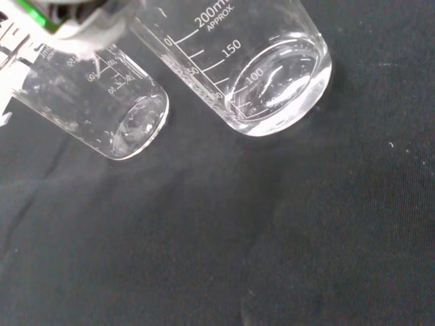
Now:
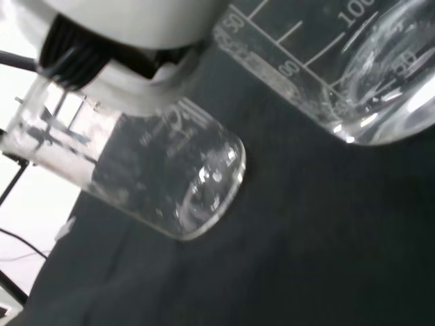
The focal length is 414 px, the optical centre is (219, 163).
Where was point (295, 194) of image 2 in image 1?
[195, 145]
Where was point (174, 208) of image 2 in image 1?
[109, 136]
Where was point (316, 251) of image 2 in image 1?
[198, 186]
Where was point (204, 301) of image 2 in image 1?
[124, 205]
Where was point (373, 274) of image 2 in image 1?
[223, 204]
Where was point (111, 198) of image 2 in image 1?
[62, 124]
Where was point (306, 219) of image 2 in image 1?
[198, 164]
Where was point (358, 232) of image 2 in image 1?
[223, 179]
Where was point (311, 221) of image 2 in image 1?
[200, 166]
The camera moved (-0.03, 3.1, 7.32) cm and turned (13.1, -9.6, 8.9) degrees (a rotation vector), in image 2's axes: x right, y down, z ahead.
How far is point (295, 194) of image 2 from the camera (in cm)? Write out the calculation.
In image 1: (195, 145)
Lens distortion: small
Corrected for the turn = (195, 145) rotated by (-13.1, 9.6, -8.9) degrees = (270, 239)
Shift in y = 239 - 194 = 45 px
Pixels from centre = 239 - 163 = 76 px
Depth = (focal length * move down - pixels from centre * move ahead) / shift = (414 * 3.1 - 76 * 7.32) / 45 = (1283.4 - 556.32) / 45 = 727.08 / 45 = 16.2 cm
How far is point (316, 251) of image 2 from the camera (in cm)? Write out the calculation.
In image 1: (198, 186)
Lens distortion: small
Corrected for the turn = (198, 186) rotated by (-13.1, 9.6, -8.9) degrees = (280, 282)
Shift in x = 280 - 316 = -36 px
Pixels from centre = 280 - 219 = 61 px
Depth = (focal length * move right - pixels from centre * move ahead) / shift = (414 * (-0.03) - 61 * 7.32) / (-36) = (-12.42 - 446.52) / (-36) = -458.94 / (-36) = 12.7 cm
